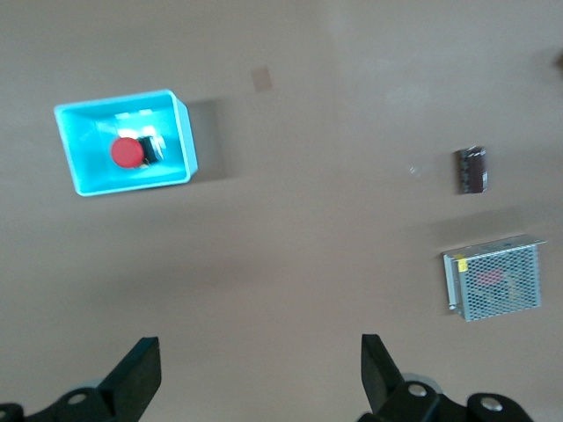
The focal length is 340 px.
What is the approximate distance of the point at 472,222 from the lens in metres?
0.500

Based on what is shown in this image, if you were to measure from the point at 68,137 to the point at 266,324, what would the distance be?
377 mm

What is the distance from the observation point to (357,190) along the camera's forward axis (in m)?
0.490

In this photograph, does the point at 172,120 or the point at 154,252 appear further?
the point at 154,252

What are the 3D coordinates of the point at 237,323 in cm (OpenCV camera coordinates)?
(-7.3, 17.0, 53.4)

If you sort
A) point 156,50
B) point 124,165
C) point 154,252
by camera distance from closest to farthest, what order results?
point 124,165 < point 156,50 < point 154,252

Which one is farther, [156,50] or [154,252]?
[154,252]

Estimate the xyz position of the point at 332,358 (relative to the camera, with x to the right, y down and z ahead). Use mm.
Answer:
(78, 231, 547)

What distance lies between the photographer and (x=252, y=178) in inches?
19.17

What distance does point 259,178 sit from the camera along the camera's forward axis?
0.487 m

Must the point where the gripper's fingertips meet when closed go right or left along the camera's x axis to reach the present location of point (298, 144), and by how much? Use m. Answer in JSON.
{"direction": "right", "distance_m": 0.030}

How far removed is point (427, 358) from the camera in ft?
1.795

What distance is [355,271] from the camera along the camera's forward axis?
0.516 meters

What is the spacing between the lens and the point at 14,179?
487mm

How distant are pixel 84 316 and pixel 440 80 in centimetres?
63.3

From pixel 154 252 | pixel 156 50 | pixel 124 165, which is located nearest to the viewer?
pixel 124 165

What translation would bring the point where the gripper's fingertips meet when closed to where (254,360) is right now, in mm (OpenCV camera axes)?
(-37, 172, 384)

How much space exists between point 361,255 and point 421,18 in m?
0.331

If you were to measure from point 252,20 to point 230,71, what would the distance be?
0.232 feet

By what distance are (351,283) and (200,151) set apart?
0.297 meters

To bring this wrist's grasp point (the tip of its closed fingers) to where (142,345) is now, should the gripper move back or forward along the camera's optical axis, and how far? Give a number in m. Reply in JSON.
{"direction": "back", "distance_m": 0.026}

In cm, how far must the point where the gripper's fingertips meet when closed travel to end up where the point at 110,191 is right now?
34.1

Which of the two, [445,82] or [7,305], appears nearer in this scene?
[445,82]

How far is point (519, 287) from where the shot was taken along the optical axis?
483mm

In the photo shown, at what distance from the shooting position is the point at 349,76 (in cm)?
45.8

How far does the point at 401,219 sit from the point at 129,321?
0.447m

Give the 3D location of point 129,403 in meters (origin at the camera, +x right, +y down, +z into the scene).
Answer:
(-0.055, 0.068, 0.121)
